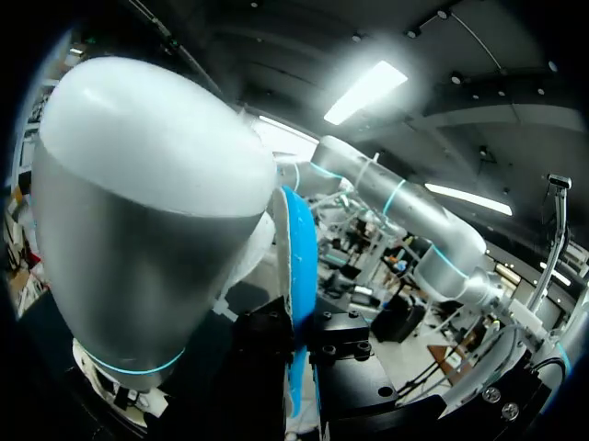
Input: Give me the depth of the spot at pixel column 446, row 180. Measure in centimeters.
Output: 347.5cm
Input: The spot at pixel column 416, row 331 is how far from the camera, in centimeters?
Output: 233.3cm
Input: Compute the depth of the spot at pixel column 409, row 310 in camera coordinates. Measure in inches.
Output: 66.8in
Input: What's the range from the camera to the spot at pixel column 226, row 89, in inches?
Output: 139.1in
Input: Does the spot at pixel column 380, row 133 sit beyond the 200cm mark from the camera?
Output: yes
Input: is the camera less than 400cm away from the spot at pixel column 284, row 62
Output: yes
